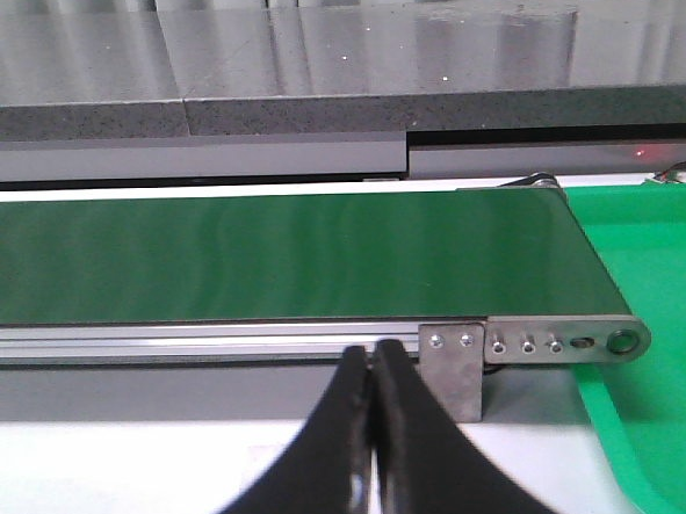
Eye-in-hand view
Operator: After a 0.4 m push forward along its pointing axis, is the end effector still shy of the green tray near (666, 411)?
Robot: No.
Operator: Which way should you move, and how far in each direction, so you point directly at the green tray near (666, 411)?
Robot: 0.160 m to the right, 0.134 m down.
